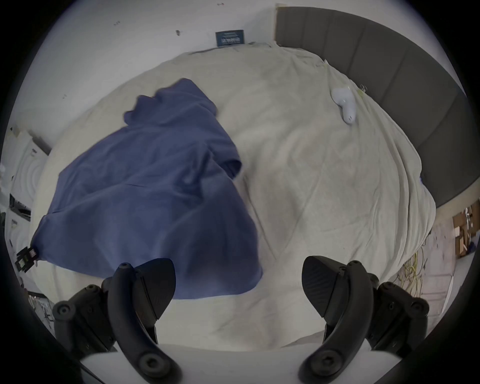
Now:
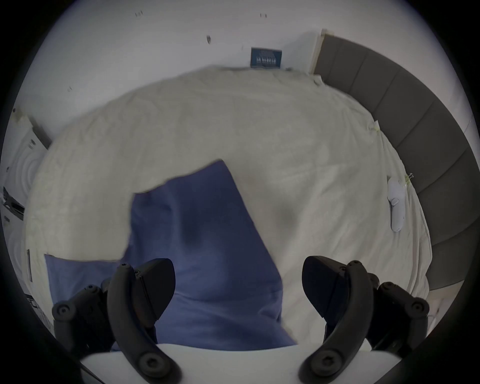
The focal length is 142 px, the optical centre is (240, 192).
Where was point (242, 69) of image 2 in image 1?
[208, 50]
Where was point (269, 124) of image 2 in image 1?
[216, 72]
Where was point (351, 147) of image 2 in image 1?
[288, 72]
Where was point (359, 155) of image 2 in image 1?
[296, 76]
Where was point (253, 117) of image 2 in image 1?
[205, 71]
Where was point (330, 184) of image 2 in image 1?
[258, 89]
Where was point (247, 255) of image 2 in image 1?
[182, 126]
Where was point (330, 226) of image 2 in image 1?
[256, 108]
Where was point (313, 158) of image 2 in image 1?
[246, 80]
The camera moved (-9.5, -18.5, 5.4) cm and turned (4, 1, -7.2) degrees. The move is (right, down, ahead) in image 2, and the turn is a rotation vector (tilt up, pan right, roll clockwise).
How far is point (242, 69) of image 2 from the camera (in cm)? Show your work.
In image 1: (208, 50)
Lens distortion: too large to triangulate
Depth ≈ 52.6 cm
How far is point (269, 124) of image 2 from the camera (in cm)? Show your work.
In image 1: (216, 72)
Lens distortion: too large to triangulate
Depth ≈ 28.2 cm
